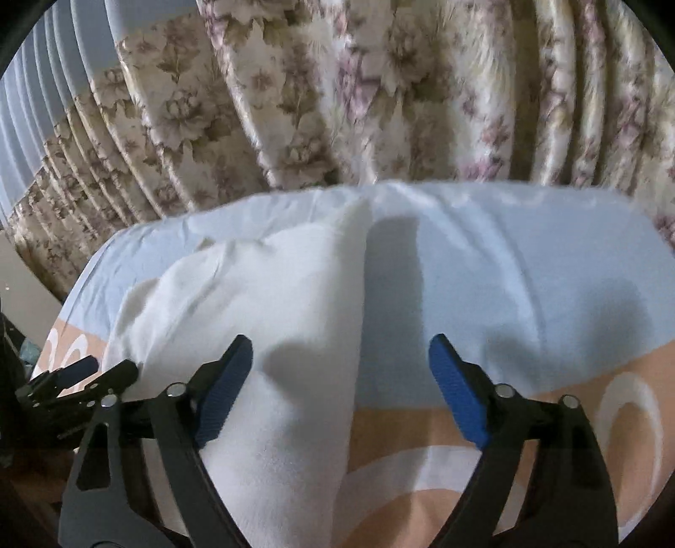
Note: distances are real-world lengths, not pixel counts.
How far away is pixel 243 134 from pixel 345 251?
50.6 cm

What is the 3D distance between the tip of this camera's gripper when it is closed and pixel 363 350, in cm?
3.7

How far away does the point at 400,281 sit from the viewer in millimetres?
190

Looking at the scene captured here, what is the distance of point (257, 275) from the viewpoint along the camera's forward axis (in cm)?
17.4

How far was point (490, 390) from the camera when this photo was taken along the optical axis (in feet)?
0.23

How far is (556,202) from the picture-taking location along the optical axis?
0.21 m

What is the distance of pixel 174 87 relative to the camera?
356 mm

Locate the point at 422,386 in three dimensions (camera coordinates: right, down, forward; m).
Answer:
(0.049, 0.068, 0.136)

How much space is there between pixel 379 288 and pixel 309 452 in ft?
0.41

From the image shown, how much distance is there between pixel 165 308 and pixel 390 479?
195 mm

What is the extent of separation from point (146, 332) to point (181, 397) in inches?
5.52

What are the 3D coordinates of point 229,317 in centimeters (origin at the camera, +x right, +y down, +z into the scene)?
(-6.8, 3.0, 15.3)

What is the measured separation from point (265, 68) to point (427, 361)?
502 millimetres

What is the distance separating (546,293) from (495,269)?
4.7cm

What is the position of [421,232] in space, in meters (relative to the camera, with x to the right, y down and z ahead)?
(0.074, -0.033, 0.221)

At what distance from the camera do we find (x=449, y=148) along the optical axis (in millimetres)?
434

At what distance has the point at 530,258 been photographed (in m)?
0.18

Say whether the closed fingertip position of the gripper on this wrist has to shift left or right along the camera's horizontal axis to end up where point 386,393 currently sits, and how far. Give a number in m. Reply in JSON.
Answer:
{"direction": "right", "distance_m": 0.027}

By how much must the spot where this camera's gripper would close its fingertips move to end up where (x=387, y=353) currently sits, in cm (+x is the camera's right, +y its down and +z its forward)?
(3.0, 1.6, 2.6)

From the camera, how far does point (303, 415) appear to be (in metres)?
0.10

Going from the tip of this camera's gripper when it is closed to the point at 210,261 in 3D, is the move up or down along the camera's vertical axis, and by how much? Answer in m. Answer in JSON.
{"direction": "up", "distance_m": 0.043}

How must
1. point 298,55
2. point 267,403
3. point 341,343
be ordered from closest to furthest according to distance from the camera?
point 267,403, point 341,343, point 298,55

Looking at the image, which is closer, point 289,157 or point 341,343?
point 341,343

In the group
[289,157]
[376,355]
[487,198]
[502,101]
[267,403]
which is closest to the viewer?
[267,403]

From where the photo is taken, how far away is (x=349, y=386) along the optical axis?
123 millimetres

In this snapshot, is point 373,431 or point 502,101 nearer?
point 373,431

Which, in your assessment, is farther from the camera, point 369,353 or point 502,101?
point 502,101
